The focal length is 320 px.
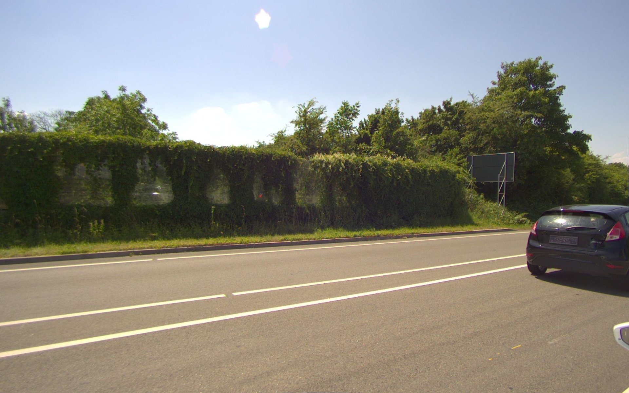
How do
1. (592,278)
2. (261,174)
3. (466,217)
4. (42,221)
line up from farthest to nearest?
(466,217) > (261,174) > (42,221) > (592,278)

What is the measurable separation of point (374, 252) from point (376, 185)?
7.22m

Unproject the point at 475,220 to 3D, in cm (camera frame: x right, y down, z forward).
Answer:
(836, 112, 1701)

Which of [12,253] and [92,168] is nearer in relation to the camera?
[12,253]

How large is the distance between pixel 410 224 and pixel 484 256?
7320mm

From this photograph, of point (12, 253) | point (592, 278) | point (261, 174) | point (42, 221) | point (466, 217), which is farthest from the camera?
point (466, 217)

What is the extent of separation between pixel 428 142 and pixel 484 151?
4081mm

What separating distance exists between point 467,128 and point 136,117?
26.8m

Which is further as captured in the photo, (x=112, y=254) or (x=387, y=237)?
(x=387, y=237)

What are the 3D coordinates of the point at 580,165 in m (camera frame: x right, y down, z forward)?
(30.66, -3.67, 37.50)

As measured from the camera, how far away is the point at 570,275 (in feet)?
16.7

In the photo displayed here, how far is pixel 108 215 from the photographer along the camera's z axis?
10416 millimetres

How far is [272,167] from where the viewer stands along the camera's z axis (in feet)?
43.3

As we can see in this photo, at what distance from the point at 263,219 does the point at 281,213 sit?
80 centimetres

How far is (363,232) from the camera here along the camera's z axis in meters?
11.8

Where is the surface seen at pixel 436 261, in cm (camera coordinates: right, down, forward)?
(287, 144, 774)

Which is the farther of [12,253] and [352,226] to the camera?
[352,226]

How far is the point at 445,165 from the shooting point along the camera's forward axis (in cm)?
1785

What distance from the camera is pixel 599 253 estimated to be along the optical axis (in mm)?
4926

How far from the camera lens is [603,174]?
44381 millimetres

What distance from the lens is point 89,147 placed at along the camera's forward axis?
10209 millimetres

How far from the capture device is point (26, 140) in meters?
9.41

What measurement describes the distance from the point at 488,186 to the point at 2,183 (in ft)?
95.3
